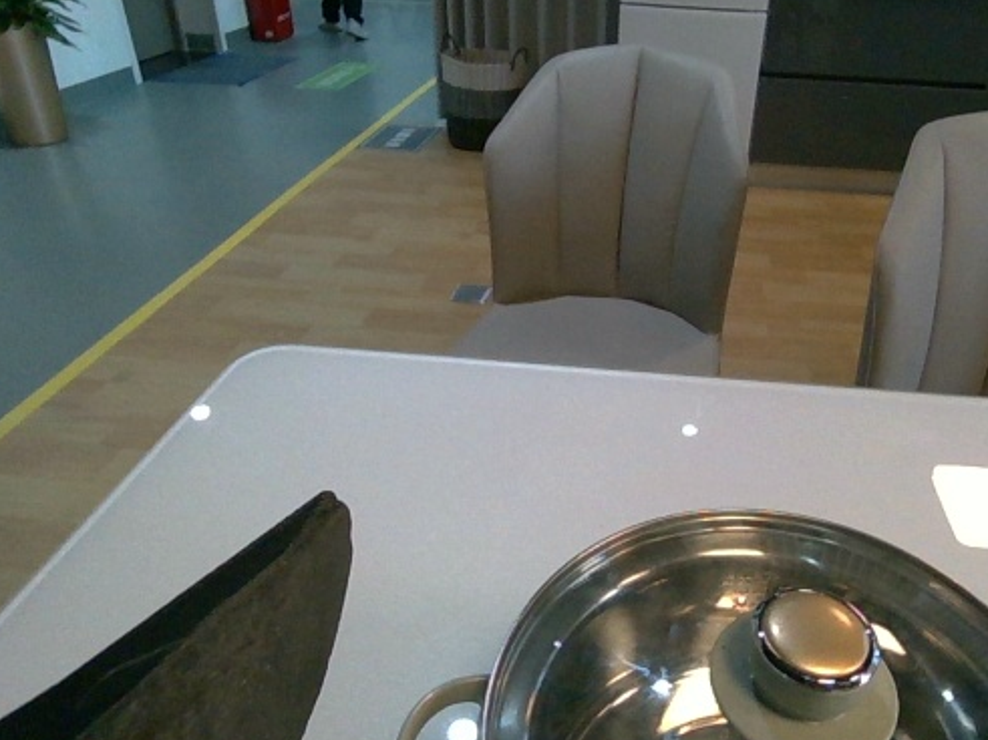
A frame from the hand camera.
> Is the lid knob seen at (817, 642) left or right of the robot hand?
For the lid knob seen at (817, 642), it's right.
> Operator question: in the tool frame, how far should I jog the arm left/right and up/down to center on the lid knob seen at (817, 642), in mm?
Move the gripper 68 millimeters right and 161 millimeters down.
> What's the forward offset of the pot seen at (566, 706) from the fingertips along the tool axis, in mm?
About 157 millimeters along the axis.
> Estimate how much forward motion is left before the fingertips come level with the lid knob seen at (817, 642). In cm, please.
Approx. 12.0 centimeters.
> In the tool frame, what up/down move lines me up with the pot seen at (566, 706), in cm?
For the arm to point straight at the pot seen at (566, 706), its up/down shift in the end effector's frame is 24.7 centimeters down.
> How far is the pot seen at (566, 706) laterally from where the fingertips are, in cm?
2.5 centimeters left or so.
